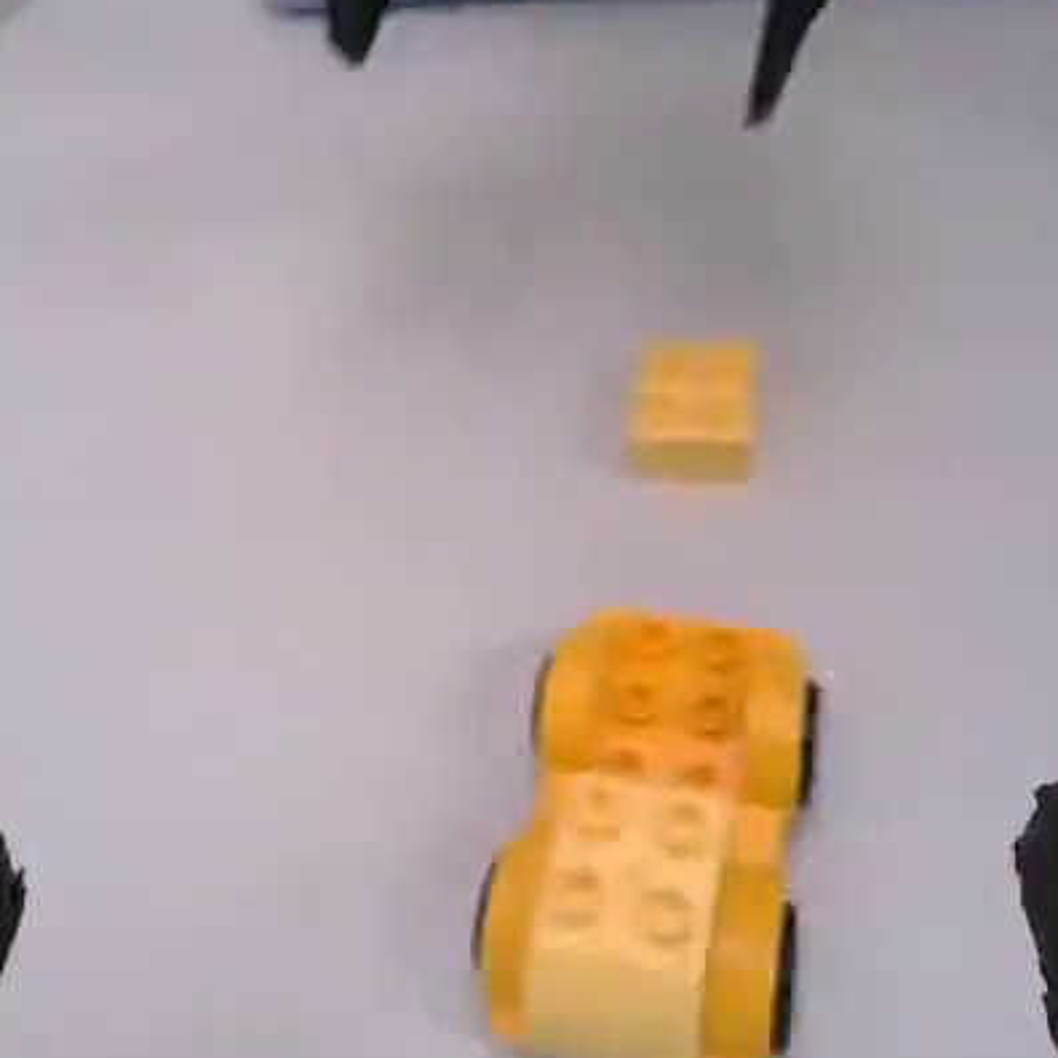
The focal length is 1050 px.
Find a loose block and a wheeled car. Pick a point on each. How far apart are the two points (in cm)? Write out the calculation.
Loose block: at (695, 407), depth ≈ 28.1 cm
Wheeled car: at (669, 842), depth ≈ 19.4 cm
Gap in the image plane ≈ 8.8 cm
Depth gap = 28.1 - 19.4 = 8.7 cm
Straight-line distance = √(gap in the image plane² + depth gap²) = √(8.8² + 8.7²) = 12.4 cm
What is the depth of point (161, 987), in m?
0.234
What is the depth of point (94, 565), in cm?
31.6
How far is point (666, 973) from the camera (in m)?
0.181
